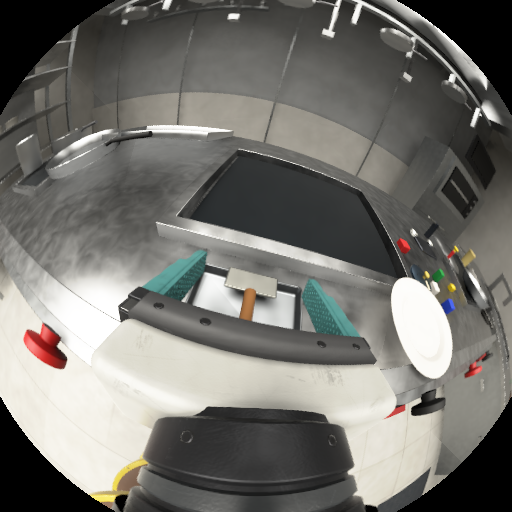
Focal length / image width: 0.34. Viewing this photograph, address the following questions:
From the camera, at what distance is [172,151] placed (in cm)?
59.1

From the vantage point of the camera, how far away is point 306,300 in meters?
0.17

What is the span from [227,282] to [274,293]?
0.219ft

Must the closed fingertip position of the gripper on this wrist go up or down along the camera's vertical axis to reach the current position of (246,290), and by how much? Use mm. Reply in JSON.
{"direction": "down", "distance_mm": 24}

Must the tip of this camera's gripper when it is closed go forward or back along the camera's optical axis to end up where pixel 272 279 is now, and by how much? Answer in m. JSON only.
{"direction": "forward", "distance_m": 0.073}

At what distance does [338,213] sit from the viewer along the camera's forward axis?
1.611ft

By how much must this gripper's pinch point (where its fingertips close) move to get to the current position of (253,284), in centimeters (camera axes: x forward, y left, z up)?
(5.9, 0.4, -1.9)

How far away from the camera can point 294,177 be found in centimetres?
59.2

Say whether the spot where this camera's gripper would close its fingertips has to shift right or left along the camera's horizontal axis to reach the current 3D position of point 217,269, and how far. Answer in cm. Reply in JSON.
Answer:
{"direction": "left", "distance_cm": 5.8}

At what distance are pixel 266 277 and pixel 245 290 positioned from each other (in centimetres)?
4.3

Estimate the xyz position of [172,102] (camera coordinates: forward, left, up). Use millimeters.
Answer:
(1865, 1368, 2514)

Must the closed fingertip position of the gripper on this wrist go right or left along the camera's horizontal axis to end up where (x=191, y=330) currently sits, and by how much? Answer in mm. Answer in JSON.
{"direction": "left", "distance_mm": 24}

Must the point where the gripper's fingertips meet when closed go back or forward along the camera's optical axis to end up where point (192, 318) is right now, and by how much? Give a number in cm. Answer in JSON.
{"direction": "back", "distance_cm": 12.1}

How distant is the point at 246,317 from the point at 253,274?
0.08 metres

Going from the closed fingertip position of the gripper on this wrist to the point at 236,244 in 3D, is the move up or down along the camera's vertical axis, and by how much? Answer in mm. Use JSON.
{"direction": "up", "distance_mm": 40}

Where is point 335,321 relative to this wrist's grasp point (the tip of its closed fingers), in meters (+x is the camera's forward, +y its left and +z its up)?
(-0.075, -0.056, -0.025)

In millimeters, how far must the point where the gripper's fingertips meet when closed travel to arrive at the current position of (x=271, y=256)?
112

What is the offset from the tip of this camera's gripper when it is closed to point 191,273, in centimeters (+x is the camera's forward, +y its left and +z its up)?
(-4.9, 5.3, 0.7)

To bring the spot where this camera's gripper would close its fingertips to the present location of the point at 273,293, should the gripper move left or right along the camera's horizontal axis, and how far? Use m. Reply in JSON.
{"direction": "right", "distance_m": 0.024}

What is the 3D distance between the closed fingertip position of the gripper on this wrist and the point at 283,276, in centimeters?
12.8
